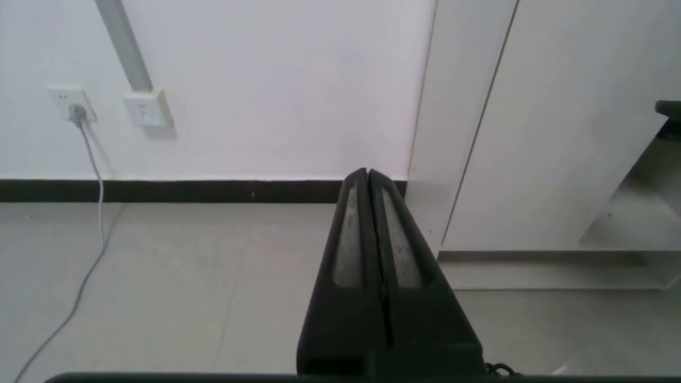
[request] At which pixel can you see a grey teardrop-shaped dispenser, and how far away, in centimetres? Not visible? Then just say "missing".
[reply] missing
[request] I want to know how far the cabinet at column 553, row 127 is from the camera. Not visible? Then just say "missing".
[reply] About 47.3 centimetres from the camera.
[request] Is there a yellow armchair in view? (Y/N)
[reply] N
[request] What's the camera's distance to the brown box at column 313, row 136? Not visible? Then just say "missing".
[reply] missing
